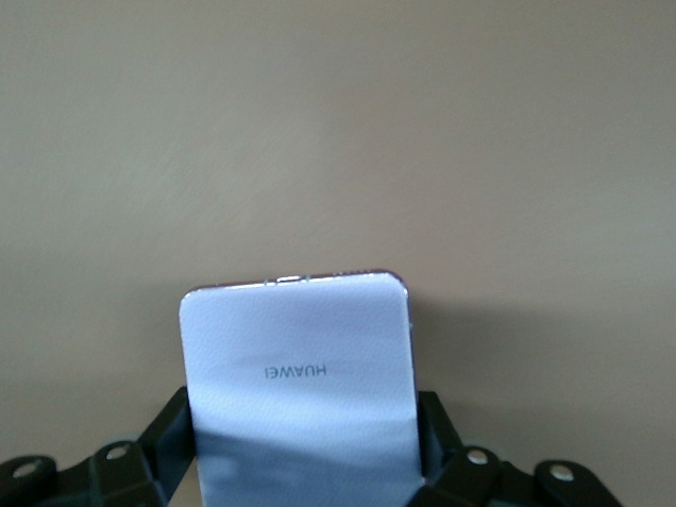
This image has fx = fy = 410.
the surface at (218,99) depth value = 17.8 centimeters
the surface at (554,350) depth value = 18.5 centimeters
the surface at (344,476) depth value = 13.1 centimeters
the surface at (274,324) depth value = 13.0 centimeters
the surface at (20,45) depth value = 17.4 centimeters
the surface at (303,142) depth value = 17.9 centimeters
